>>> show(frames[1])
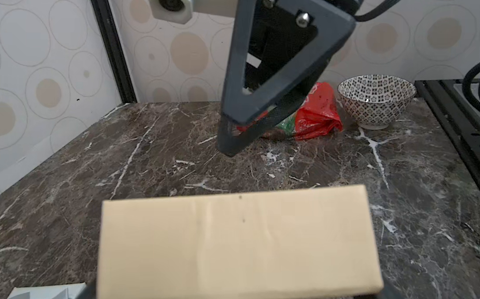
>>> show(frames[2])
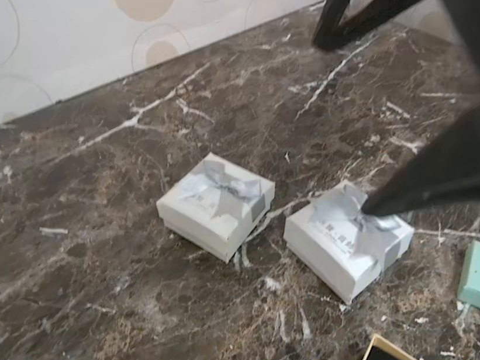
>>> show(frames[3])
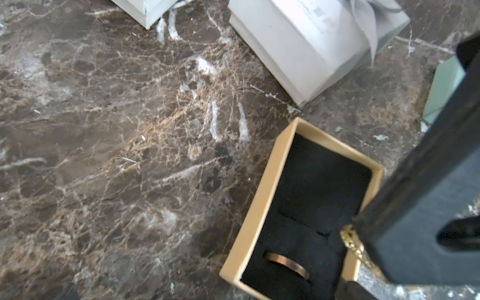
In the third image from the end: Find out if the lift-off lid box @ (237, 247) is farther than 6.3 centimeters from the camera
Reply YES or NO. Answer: YES
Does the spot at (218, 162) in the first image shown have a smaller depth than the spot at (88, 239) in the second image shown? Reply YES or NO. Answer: NO
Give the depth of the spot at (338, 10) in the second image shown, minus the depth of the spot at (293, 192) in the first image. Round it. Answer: 11 centimeters
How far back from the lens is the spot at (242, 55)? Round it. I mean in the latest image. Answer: about 17 centimeters
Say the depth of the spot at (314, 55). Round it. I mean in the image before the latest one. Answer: about 59 centimeters
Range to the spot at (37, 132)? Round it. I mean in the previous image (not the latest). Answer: about 47 centimeters
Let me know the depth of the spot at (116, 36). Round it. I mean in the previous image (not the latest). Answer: about 57 centimeters
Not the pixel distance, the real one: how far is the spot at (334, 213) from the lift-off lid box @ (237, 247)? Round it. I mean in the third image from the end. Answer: about 3 centimeters
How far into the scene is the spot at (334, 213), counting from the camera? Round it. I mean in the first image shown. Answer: about 9 centimeters
